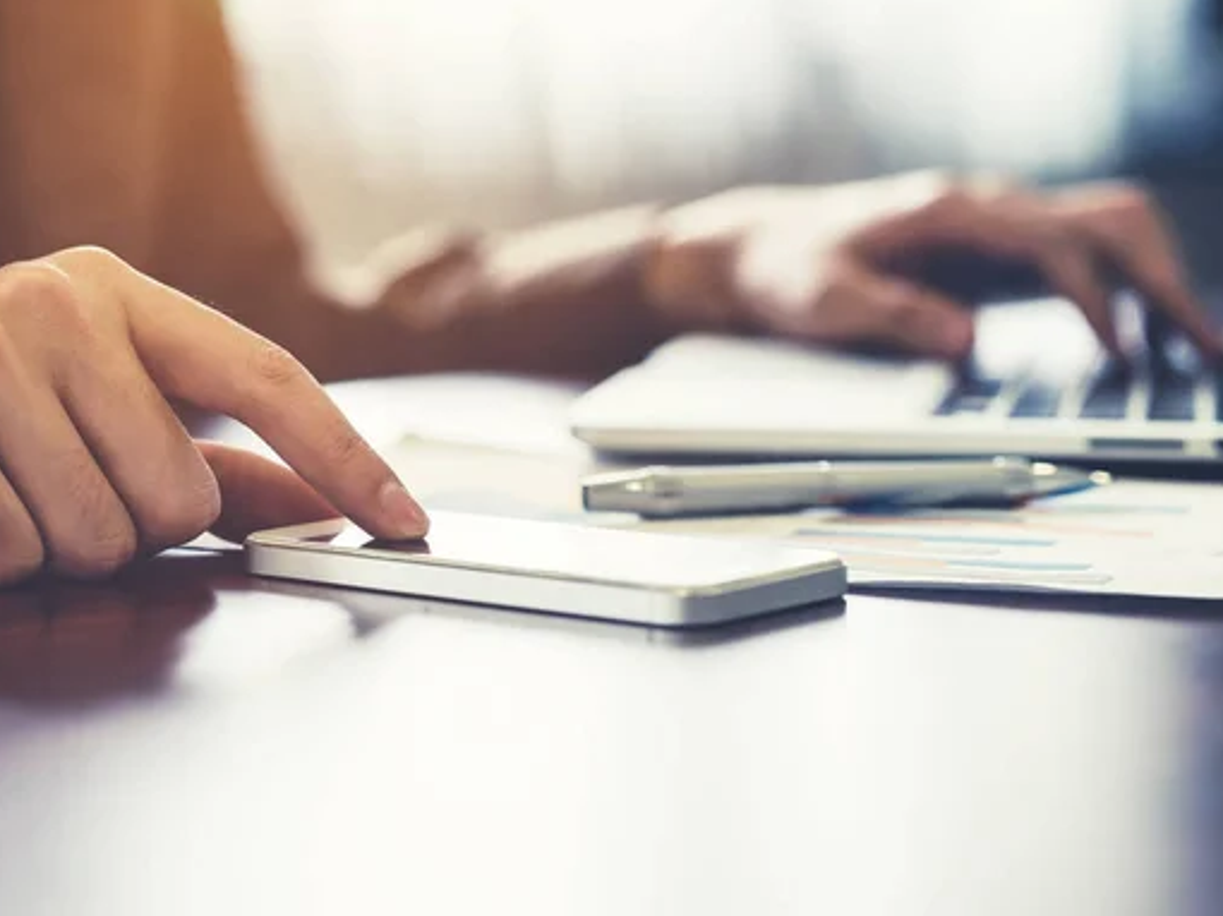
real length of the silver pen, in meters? 0.134 meters
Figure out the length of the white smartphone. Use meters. 0.130 meters
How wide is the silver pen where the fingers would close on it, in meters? 0.011 meters
